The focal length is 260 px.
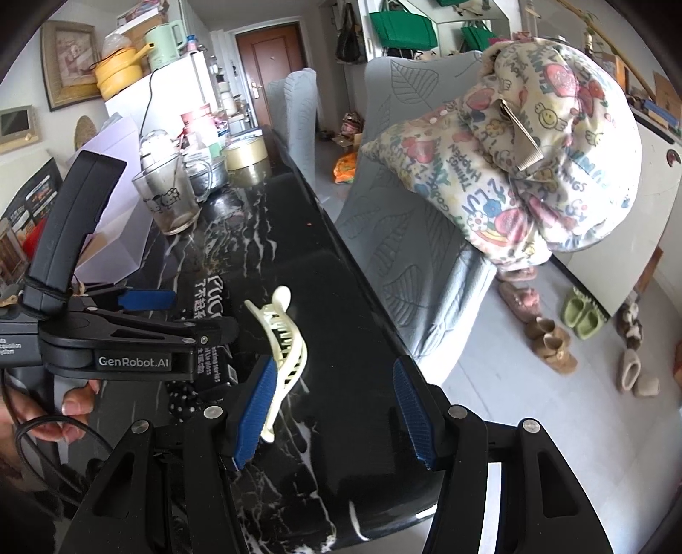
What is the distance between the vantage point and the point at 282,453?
0.130m

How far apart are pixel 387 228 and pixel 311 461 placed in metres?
0.378

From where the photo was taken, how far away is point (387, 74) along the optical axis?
0.367m

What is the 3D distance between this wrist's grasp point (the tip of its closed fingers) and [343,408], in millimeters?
38

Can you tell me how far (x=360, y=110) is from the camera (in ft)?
6.775

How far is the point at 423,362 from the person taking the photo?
1.203 feet

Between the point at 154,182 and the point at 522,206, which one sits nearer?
the point at 522,206

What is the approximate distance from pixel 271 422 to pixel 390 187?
1.332ft

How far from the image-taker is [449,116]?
0.224 m

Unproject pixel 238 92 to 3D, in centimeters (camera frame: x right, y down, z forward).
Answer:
(-128.9, -263.5, 257.7)

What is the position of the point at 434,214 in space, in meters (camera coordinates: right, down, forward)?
(0.135, -0.104, 0.328)

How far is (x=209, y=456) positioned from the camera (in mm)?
54

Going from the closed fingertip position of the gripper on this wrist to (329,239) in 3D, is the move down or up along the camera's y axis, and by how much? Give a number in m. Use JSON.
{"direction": "up", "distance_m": 0.089}

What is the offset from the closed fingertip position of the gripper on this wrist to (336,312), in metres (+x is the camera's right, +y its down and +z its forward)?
(0.000, -0.021, 0.069)

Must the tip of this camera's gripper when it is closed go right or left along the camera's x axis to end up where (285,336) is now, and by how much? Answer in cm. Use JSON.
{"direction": "left", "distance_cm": 3.3}

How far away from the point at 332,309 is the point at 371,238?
0.300 m

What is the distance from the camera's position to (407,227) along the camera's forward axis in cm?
38.3

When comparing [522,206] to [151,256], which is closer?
[522,206]

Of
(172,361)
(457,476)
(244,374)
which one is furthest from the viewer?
(244,374)

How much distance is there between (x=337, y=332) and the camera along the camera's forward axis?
185 millimetres

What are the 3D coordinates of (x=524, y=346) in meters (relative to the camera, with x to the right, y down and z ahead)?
(0.765, 0.224, 0.842)

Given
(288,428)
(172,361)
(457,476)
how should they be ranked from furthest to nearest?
1. (288,428)
2. (172,361)
3. (457,476)

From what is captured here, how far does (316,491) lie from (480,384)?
89.0cm

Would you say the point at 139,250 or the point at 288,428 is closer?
the point at 288,428

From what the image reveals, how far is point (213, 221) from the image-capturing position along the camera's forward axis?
344 mm

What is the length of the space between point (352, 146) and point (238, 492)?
2474 millimetres

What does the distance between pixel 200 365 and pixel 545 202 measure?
0.951 feet
